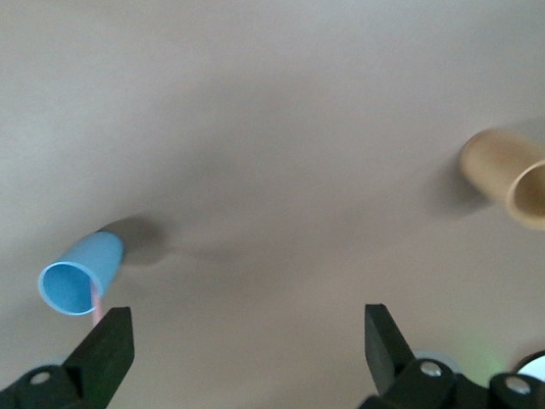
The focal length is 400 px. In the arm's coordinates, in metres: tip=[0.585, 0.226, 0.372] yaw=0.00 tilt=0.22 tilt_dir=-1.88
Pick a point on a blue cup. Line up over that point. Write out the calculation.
Blue cup: pixel (93, 260)
Going straight down, the gripper lands at: (284, 119)
Error right in the image ≈ -0.239 m
Error up in the image ≈ -0.162 m
Image right, in the arm's axes = (cos(yaw), sin(yaw)) = (cos(0.00), sin(0.00)) = (1.000, 0.000)
Image up, in the arm's axes = (-sin(yaw), cos(yaw)) = (0.000, 1.000)
Move = error right · image right + error up · image up = -0.239 · (1.000, 0.000) + (-0.162) · (0.000, 1.000) = (-0.239, -0.162) m
New position = tip + move = (0.585, 0.226) + (-0.239, -0.162) = (0.346, 0.064) m
Distance to move = √((-0.239)² + (-0.162)²) = 0.289 m
Lined up before the move (within 0.02 m)? 0.289 ≥ 0.02, so no
